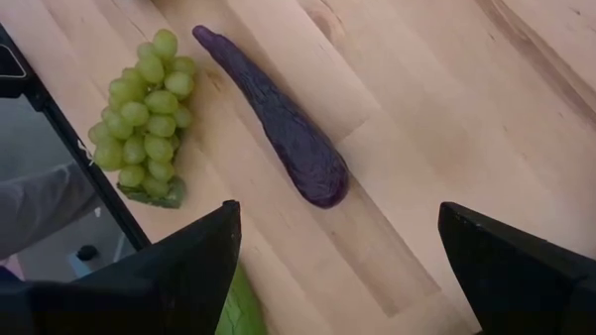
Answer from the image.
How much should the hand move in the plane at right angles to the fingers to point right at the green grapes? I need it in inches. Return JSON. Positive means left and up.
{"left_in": 5, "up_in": 0}
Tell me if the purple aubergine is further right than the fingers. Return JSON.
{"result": false}
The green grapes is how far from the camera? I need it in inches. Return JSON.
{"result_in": 9}
